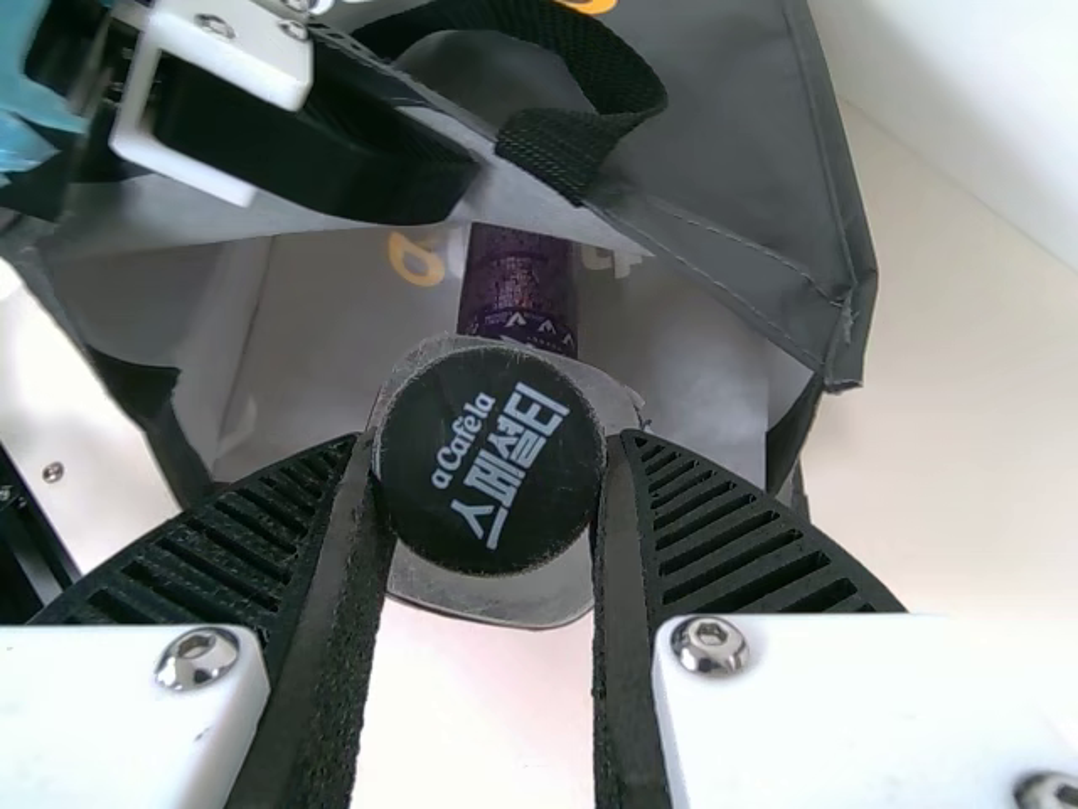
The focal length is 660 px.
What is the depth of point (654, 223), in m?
0.184
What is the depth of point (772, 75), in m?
0.234
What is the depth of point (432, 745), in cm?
38.1
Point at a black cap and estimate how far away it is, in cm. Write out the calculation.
Position in the image: (492, 454)
Edges: (465, 349), (518, 572)
Size in the image = sqrt((518 - 465)**2 + (572 - 349)**2) = 229 px
Physical size ~ 3.8 cm
Depth = focal length * physical size / size in the image = 660 * 3.8 / 229 = 11.0 cm
